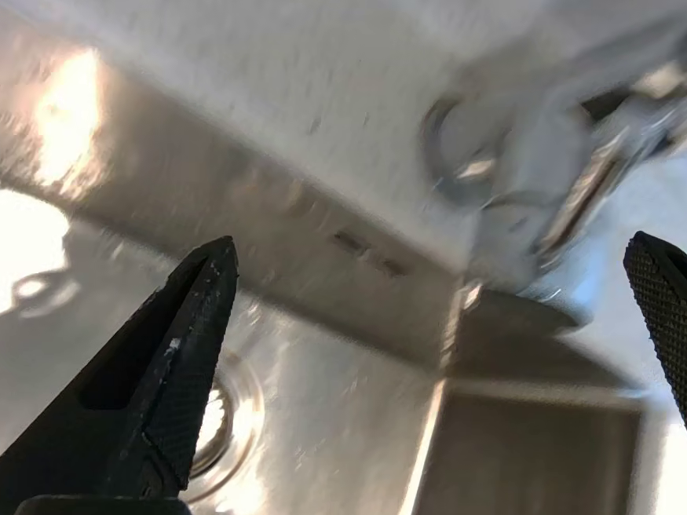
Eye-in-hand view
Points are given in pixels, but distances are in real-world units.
The straight-line distance between the spot at x=641, y=355 and the spot at x=675, y=472 is 88 mm.
The straight-line distance between the spot at x=514, y=364 and the spot at x=621, y=396 is 84 mm.
The straight-line distance between the spot at x=48, y=493 and the spot at x=177, y=289 is 43 mm.
The spot at x=48, y=493 and the spot at x=641, y=355 differ in depth, and the closer of them is the spot at x=48, y=493.
The estimated depth of the spot at x=275, y=94 from the camera is 194 mm.
The z-distance from the camera to the spot at x=675, y=472 is 334 mm.
